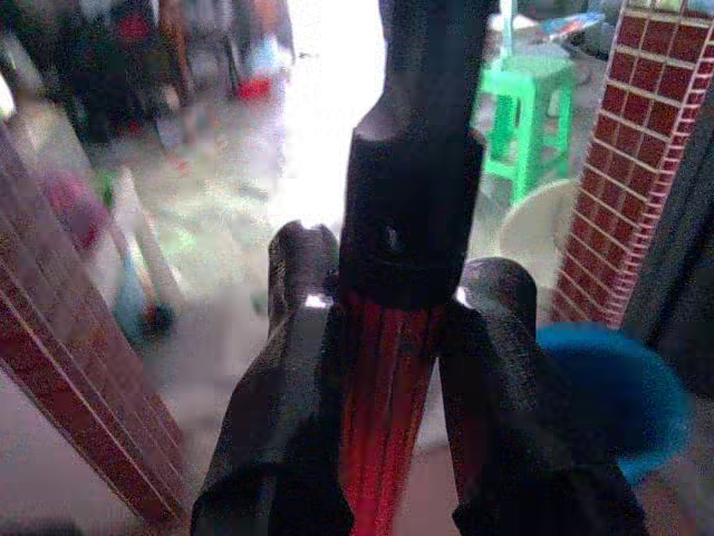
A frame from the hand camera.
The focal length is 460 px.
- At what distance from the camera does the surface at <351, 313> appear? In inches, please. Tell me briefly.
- About 3 inches from the camera.
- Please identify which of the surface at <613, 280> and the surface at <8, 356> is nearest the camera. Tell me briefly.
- The surface at <8, 356>, I think.
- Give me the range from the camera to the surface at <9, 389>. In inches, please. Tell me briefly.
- Depth: 22 inches.
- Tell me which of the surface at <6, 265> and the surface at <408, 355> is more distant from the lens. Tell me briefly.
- It would be the surface at <6, 265>.
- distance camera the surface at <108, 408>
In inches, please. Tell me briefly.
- The surface at <108, 408> sits about 25 inches away.
